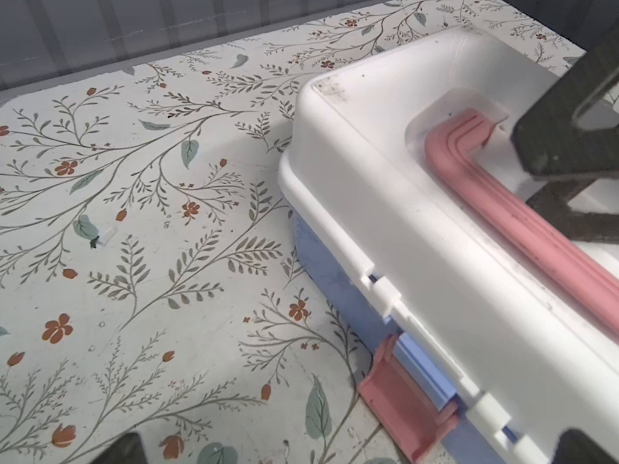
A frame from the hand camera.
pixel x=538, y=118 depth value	0.102 metres
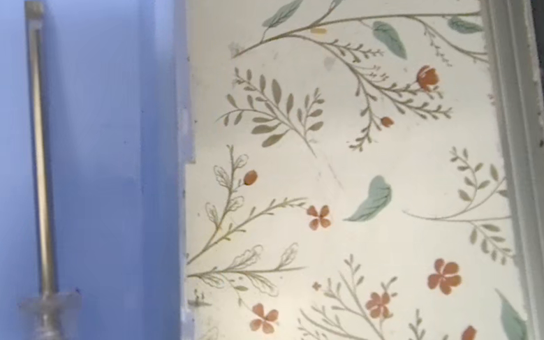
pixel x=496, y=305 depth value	0.290 metres
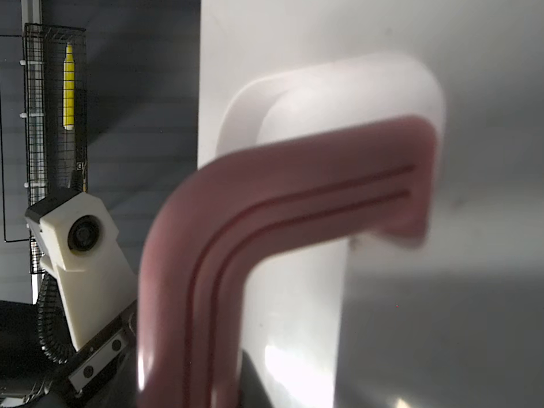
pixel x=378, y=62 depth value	0.080 metres
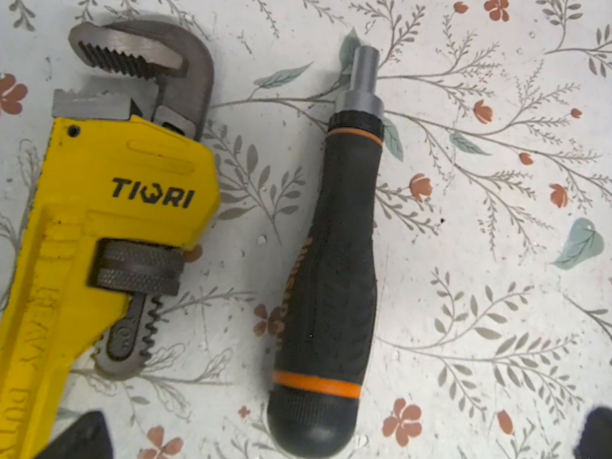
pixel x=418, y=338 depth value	0.210 metres
